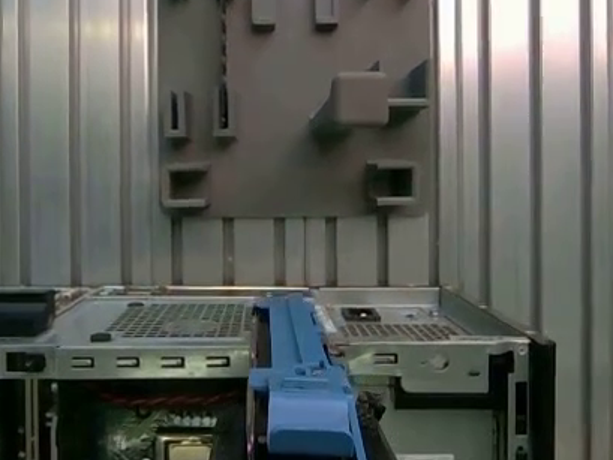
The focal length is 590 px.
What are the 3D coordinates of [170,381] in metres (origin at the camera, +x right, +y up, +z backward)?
(-0.069, -0.076, -0.301)

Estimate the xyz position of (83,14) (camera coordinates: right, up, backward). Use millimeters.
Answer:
(-172, 166, -434)

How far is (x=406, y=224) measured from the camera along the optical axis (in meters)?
0.46

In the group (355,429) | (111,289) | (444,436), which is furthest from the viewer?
(111,289)

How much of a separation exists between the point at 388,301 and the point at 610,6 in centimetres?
28.6

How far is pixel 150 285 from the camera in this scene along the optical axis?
0.45 metres

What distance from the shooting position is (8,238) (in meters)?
0.44

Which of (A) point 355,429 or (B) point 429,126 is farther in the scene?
(B) point 429,126

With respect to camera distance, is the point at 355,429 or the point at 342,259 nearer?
the point at 355,429

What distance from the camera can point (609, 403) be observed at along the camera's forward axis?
19.14 inches

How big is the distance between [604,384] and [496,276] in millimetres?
120

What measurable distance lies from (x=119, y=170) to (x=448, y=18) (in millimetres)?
279

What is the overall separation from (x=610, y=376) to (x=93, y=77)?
1.519 feet

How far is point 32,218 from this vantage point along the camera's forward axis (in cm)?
44.1

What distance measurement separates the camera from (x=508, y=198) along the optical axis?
469mm

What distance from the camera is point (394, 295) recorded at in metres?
0.45

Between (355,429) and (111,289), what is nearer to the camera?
(355,429)

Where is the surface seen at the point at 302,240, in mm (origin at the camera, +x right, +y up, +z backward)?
(-4, -8, -458)

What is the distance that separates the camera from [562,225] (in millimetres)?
473

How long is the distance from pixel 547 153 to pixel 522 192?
3.6 centimetres

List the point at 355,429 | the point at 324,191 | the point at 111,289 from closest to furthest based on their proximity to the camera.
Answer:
the point at 355,429 < the point at 111,289 < the point at 324,191

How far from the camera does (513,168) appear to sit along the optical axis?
46.7 cm

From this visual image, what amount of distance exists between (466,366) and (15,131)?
0.36 meters
